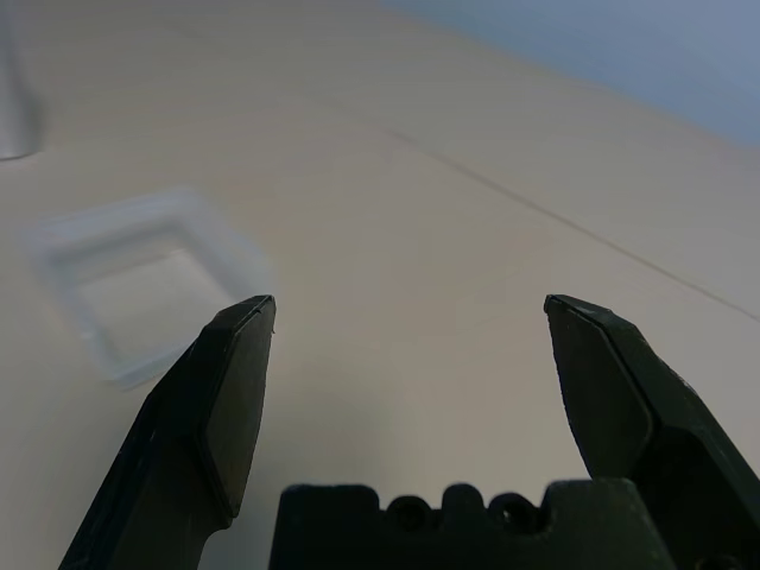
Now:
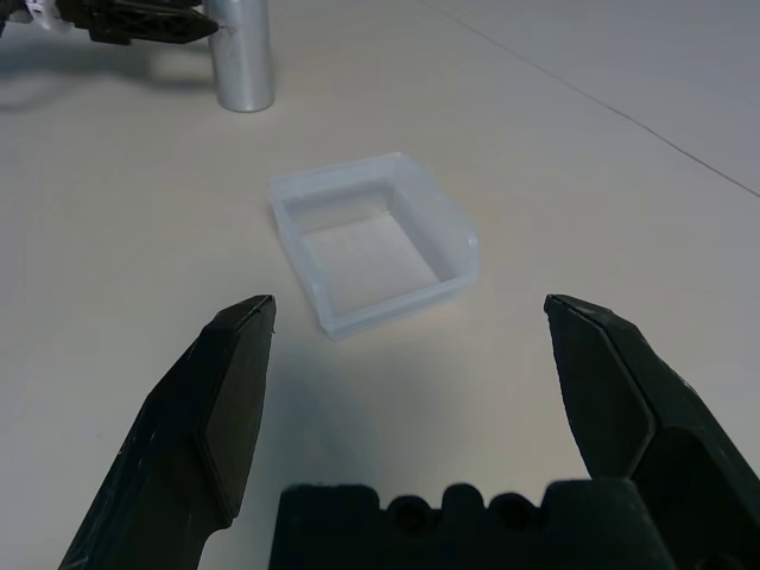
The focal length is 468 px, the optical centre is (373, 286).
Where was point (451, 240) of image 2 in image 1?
[246, 267]
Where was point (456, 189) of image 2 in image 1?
[251, 219]
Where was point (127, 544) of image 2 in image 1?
on the gripper
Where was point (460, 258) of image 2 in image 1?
[256, 283]
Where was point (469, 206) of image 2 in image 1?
[265, 233]
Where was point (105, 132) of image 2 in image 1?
out of view
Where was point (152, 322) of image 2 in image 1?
out of view
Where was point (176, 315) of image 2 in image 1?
out of view
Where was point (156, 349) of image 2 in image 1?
out of view
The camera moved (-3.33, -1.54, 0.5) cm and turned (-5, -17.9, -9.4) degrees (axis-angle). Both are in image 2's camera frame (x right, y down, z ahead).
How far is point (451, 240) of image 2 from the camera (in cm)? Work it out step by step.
Same point in image 1: (246, 267)
Lens distortion: small
With the camera's turn undone = (246, 267) rotated by (5, 17.9, 9.4) degrees = (402, 219)
Shift in x = 402 - 451 = -49 px
Pixels from centre = 402 - 373 = 29 px
Depth = (focal length × move right - pixels from centre × move ahead) / shift = (468 × (-3.33) - 29 × 0.5) / (-49) = (-1558.44 - 14.5) / (-49) = -1572.94 / (-49) = 32.1 cm
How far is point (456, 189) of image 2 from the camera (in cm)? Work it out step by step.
Same point in image 1: (251, 219)
Lens distortion: small
With the camera's turn undone = (251, 219) rotated by (5, 17.9, 9.4) degrees = (414, 172)
Shift in x = 414 - 456 = -42 px
Pixels from centre = 414 - 373 = 41 px
Depth = (focal length × move right - pixels from centre × move ahead) / shift = (468 × (-3.33) - 41 × 0.5) / (-42) = (-1558.44 - 20.5) / (-42) = -1578.94 / (-42) = 37.6 cm
